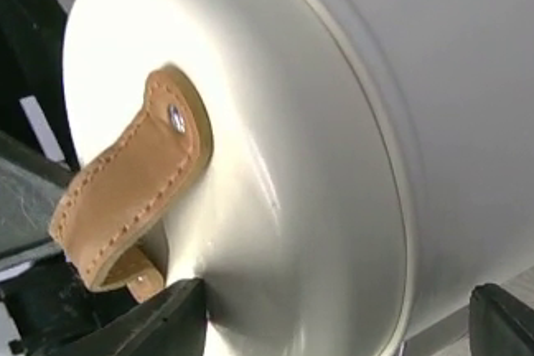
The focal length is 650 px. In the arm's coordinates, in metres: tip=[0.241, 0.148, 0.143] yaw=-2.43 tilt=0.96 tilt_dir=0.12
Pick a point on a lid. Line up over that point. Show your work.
Lid: pixel (256, 144)
Where the gripper would land: (336, 294)
Gap right in the picture: about 0.007 m (as if seen from straight overhead; perspective puts the point's pixel left of the landing spot)
Gap up in the picture: about 0.042 m
Picture right, in the arm's axes = (cos(yaw), sin(yaw)) = (cos(-2.43), sin(-2.43)) = (-0.757, -0.653)
Picture up, in the arm's axes = (-sin(yaw), cos(yaw)) = (0.653, -0.757)
Move = gap right * picture right + gap up * picture up = 0.007 * (-0.757, -0.653) + 0.042 * (0.653, -0.757) = (0.022, -0.036) m
New position = tip + move = (0.241, 0.148) + (0.022, -0.036) = (0.263, 0.112) m
Length of the move = sqrt(0.022^2 + (-0.036)^2) = 0.042 m
Lined up already (within 0.02 m)? 0.042 >= 0.02, so no
